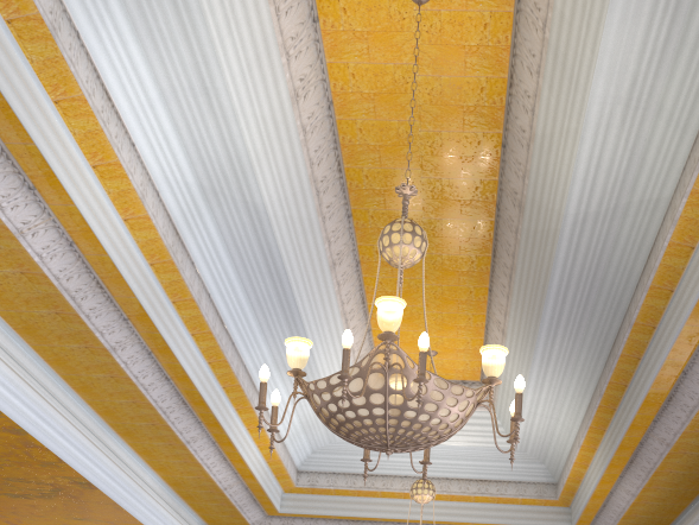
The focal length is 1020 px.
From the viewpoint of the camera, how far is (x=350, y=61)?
543 centimetres

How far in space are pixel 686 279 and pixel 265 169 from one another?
85.1 inches

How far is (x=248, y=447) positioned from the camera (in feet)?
26.5

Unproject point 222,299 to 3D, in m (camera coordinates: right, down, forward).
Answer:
(-0.77, 0.23, 6.43)

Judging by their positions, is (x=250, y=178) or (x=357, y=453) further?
(x=357, y=453)

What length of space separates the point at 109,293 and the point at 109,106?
3.73ft

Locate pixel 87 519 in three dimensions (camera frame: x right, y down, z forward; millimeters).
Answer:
(-1953, 1842, 7395)

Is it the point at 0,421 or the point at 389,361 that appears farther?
the point at 0,421

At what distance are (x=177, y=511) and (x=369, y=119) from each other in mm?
4350

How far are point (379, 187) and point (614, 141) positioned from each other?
1.78 metres

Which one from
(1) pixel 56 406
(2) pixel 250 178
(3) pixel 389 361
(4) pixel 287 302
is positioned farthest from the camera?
(4) pixel 287 302

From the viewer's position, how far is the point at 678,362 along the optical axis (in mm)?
5651

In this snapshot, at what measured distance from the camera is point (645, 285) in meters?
5.42

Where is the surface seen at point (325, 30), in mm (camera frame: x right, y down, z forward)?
(-104, -1017, 5261)

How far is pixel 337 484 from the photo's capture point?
371 inches

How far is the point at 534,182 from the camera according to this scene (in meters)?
5.69

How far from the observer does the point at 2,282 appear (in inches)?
205

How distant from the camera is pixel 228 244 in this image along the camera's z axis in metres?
6.03

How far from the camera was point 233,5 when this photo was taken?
4.61 metres

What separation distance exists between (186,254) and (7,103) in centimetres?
182

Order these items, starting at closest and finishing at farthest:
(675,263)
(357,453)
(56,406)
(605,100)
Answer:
(605,100) < (675,263) < (56,406) < (357,453)

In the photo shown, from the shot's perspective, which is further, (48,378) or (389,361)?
(48,378)

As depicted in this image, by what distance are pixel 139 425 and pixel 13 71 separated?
3.44 meters
